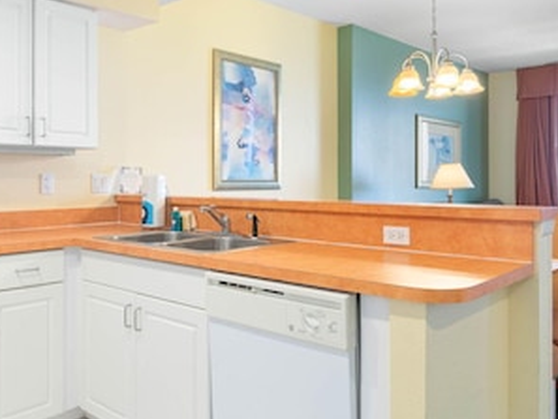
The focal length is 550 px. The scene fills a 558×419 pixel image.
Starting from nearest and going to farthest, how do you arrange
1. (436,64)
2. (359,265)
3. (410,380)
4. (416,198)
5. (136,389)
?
(410,380)
(359,265)
(136,389)
(436,64)
(416,198)

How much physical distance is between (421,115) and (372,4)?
69.8 inches

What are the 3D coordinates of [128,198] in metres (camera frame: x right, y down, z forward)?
(-0.91, -0.07, 3.29)

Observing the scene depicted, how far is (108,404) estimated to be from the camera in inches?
96.2

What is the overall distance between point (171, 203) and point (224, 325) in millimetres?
1331

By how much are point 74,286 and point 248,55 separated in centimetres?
240

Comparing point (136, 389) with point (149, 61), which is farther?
point (149, 61)

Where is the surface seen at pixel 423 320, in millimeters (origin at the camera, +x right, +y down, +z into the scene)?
(369, 281, 1414)

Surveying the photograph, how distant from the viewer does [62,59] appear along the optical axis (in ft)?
9.18

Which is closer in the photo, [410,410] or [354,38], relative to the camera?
[410,410]

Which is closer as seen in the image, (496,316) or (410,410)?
(410,410)

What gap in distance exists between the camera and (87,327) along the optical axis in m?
2.55

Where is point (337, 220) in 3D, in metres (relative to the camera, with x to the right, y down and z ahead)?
(0.25, 0.04, 2.34)

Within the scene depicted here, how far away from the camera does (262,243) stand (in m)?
2.43

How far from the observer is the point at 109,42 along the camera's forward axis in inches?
130

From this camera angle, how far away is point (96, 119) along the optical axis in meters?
2.95

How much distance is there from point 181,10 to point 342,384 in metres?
2.97

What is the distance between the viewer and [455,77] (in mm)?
3363

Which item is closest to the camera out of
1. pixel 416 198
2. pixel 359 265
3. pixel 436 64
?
pixel 359 265

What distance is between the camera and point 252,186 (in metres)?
4.30

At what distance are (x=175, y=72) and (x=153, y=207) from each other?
1141mm

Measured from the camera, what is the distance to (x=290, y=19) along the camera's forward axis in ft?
15.0

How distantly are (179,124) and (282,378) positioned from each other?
2.41 metres
